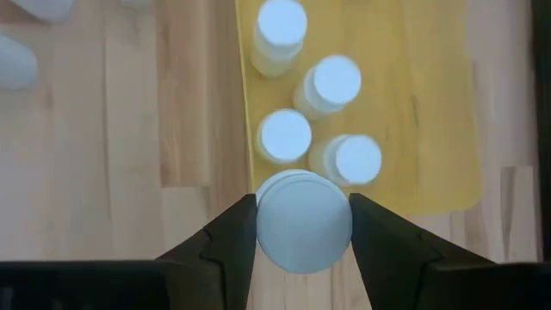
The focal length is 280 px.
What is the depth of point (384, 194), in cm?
28.7
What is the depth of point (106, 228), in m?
0.248
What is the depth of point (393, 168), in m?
0.289
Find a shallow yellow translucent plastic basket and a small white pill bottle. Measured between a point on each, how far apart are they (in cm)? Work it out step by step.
Shallow yellow translucent plastic basket: at (400, 35), depth ≈ 29.1 cm
Small white pill bottle: at (281, 21), depth ≈ 19.9 cm
Gap across the image ≈ 13.0 cm
Depth gap = 29.1 − 19.9 = 9.2 cm
Total distance = √(gap across the image² + depth gap²) = √(13.0² + 9.2²) = 15.9 cm
